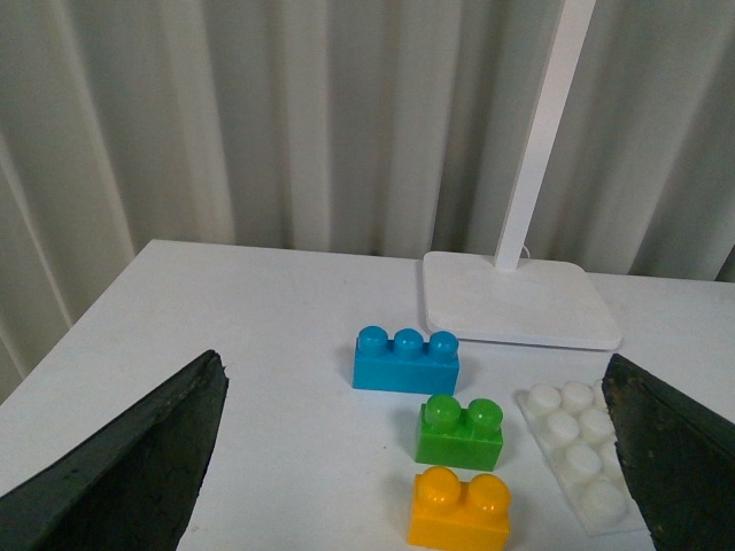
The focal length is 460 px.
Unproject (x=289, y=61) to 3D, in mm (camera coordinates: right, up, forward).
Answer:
(-96, 277, 571)

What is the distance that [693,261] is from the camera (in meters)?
0.69

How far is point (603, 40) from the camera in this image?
1.819ft

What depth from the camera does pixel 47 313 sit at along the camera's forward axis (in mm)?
881

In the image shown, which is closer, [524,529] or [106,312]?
[524,529]

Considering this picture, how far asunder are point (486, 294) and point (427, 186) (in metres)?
0.18

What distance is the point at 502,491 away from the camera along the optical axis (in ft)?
0.96

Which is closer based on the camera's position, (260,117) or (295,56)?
(295,56)

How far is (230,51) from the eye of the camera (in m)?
0.58

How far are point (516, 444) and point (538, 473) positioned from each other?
0.096 ft

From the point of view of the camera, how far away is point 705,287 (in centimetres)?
64.8

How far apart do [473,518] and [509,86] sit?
0.51 m

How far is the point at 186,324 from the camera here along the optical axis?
0.51 metres

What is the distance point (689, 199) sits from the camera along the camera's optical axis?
2.176 feet

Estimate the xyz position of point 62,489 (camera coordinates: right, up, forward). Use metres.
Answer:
(-0.041, -0.028, 0.061)

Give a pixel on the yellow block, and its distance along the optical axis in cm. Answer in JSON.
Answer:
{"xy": [461, 510], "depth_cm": 29.8}

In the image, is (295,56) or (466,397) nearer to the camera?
(466,397)

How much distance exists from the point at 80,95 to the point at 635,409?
0.72m
